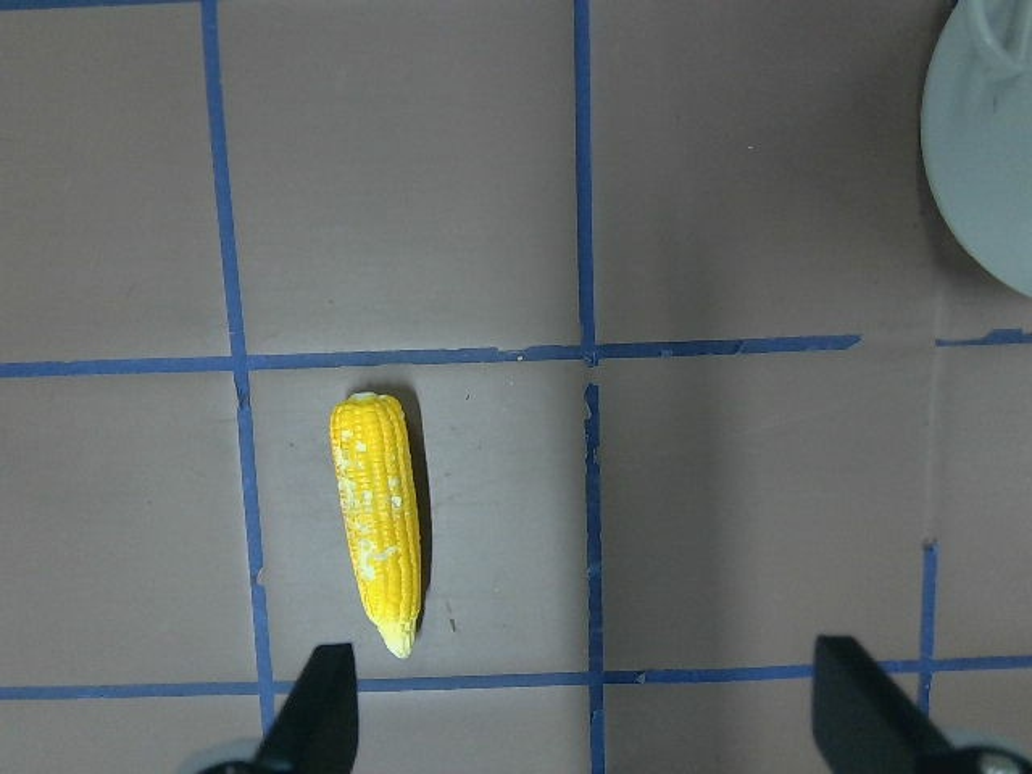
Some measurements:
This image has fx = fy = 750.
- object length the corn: 7 in.
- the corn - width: 2 in.
